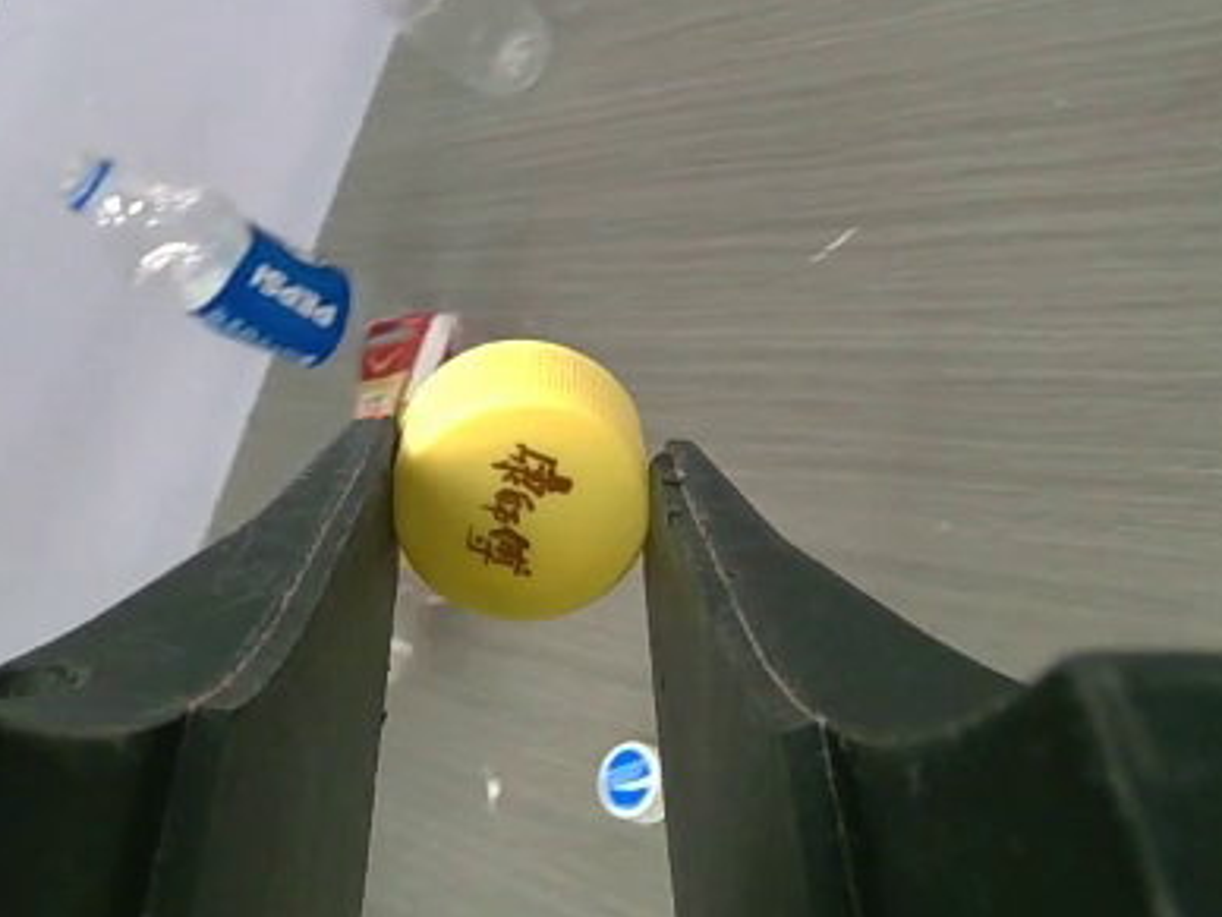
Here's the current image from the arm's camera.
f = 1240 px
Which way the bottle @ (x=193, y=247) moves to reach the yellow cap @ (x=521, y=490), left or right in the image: right.
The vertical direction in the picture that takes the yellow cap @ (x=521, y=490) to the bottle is up.
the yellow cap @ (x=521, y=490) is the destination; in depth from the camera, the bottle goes closer
